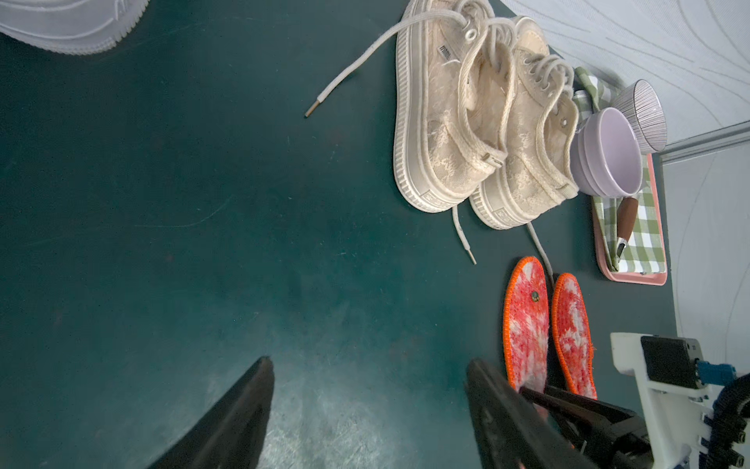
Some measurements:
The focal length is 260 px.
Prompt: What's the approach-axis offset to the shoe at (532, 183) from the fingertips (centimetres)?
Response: roughly 17.5 centimetres

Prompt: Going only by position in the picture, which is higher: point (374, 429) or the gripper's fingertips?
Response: the gripper's fingertips

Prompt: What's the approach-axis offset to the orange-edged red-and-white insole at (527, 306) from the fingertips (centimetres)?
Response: roughly 17.2 centimetres

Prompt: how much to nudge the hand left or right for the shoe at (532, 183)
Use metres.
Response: right by 0.150 metres

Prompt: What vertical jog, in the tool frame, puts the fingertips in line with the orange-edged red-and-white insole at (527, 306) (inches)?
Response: down by 4.9 inches

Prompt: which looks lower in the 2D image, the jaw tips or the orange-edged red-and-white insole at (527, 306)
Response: the jaw tips

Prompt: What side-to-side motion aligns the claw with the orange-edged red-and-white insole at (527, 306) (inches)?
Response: right by 7.1 inches

